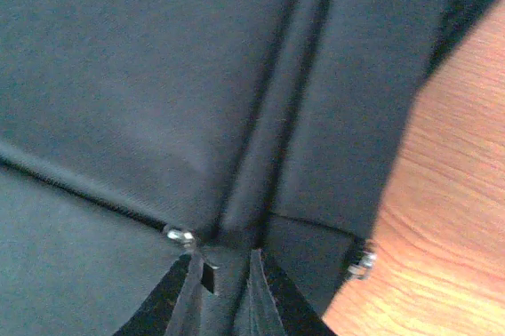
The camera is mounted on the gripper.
Q1. Give me the in-plane correction for aiming the gripper at the bag at (114, 52).
A1. Left: 4.3 cm, up: 4.7 cm

Q2. Tell me the distance from the viewpoint to the bag at (114, 52).
A2. 13.2 cm

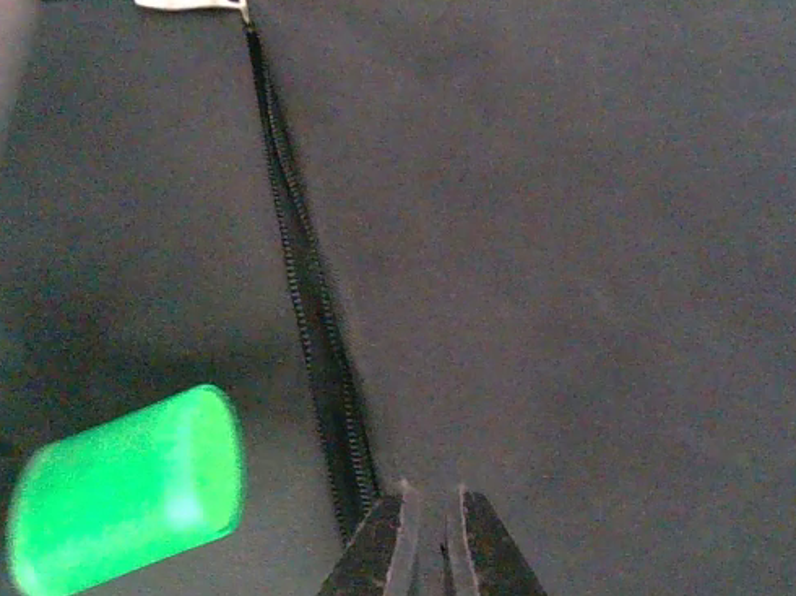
Q3. Give me the in-plane correction for aiming the gripper at the bag at (634, 236).
A3. Right: 6.1 cm, up: 0.5 cm

Q4. Tell me the distance from the viewpoint to the bag at (634, 236).
A4. 19.5 cm

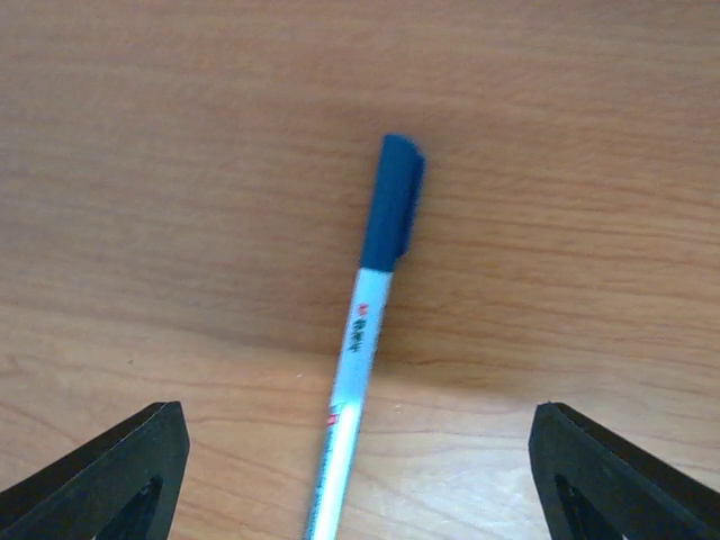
Q5. Give me the in-plane correction for aiming the gripper at the blue cap at (399, 198).
A5. Right: 1.2 cm, up: 3.6 cm

Q6. Tell me the distance from the viewpoint to the blue cap at (399, 198).
A6. 13.3 cm

